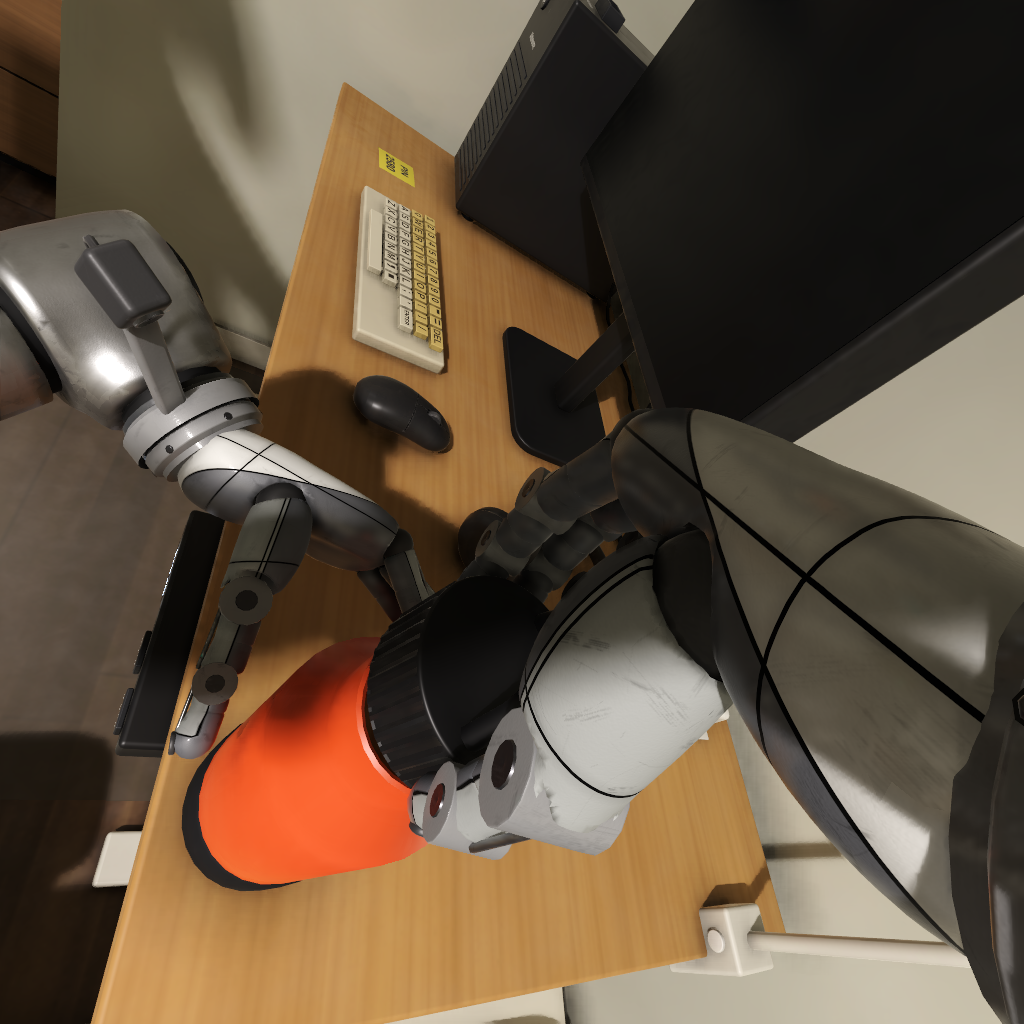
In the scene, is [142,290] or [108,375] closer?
[142,290]

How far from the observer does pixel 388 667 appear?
0.552 feet

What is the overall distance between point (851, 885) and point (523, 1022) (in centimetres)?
45.8

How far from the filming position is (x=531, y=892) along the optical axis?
16.44 inches

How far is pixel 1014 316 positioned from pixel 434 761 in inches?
27.92

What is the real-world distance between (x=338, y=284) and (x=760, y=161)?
0.46 m

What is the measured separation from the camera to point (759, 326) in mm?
436

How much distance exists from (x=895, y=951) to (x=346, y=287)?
31.05 inches

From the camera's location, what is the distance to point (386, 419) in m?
0.55

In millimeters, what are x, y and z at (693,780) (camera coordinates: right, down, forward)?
(189, 280, 575)

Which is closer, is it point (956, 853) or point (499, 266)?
point (956, 853)

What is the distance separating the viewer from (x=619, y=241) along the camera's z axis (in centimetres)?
64.3

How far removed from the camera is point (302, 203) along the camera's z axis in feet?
3.74

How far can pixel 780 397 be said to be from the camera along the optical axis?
404mm

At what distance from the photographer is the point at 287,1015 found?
0.30 meters

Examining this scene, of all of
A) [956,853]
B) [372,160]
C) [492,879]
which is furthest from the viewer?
[372,160]

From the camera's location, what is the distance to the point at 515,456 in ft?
2.22

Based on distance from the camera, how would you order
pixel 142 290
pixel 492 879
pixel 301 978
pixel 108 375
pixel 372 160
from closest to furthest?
pixel 142 290
pixel 108 375
pixel 301 978
pixel 492 879
pixel 372 160

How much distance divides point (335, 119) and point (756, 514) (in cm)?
102.0

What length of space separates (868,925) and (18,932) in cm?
104.9

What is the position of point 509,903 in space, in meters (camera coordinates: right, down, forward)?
(-0.002, 0.287, 0.404)

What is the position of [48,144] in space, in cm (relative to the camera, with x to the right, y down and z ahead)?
(-106.9, -84.8, 127.1)

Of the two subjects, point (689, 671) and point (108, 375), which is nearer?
point (689, 671)
